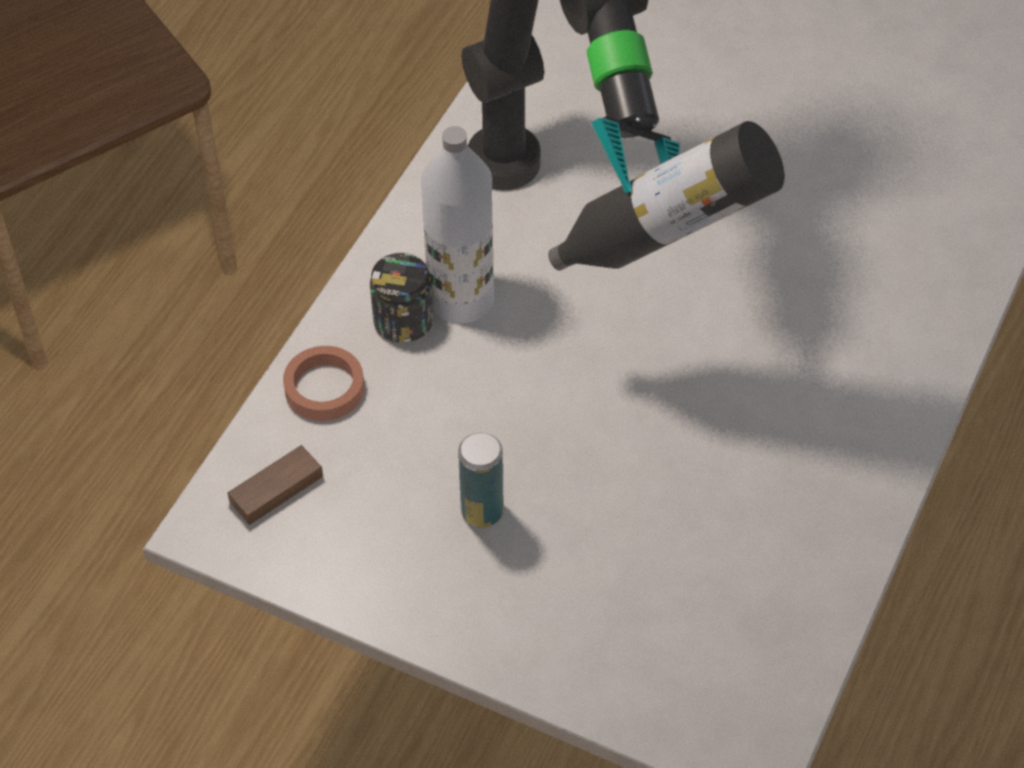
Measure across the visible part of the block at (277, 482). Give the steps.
Physical span ≈ 11.6 cm
Edge pixels: (236, 509), (314, 459)
Apparent span = √((314 − 236)² + (509 − 459)²) = 93 px
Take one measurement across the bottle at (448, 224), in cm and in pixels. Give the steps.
Physical span ≈ 8.6 cm
Edge pixels: (423, 225), (492, 223)
Apparent span = √((492 − 423)² + (225 − 223)²) = 69 px
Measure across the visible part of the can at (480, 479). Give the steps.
Physical span ≈ 5.1 cm
Edge pixels: (459, 480), (502, 479)
Apparent span = √((502 − 459)² + (480 − 479)²) = 43 px
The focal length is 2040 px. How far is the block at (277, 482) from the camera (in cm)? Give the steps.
Depth = focal length × physical span ÷ apparent span = 2040 × 11.6 ÷ 93 = 254.5 cm
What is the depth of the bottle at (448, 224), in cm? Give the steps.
Depth = focal length × physical span ÷ apparent span = 2040 × 8.6 ÷ 69 = 254.3 cm
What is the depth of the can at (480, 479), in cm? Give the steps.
Depth = focal length × physical span ÷ apparent span = 2040 × 5.1 ÷ 43 = 242.0 cm
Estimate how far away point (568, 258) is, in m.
2.456
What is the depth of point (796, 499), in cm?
251.1
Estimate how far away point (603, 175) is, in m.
2.834
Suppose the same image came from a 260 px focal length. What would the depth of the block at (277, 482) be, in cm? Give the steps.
Depth = focal length × physical span ÷ apparent span = 260 × 11.6 ÷ 93 = 32.4 cm
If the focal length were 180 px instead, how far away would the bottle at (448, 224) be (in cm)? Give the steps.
Depth = focal length × physical span ÷ apparent span = 180 × 8.6 ÷ 69 = 22.4 cm
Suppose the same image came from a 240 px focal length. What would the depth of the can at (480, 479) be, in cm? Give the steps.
Depth = focal length × physical span ÷ apparent span = 240 × 5.1 ÷ 43 = 28.5 cm
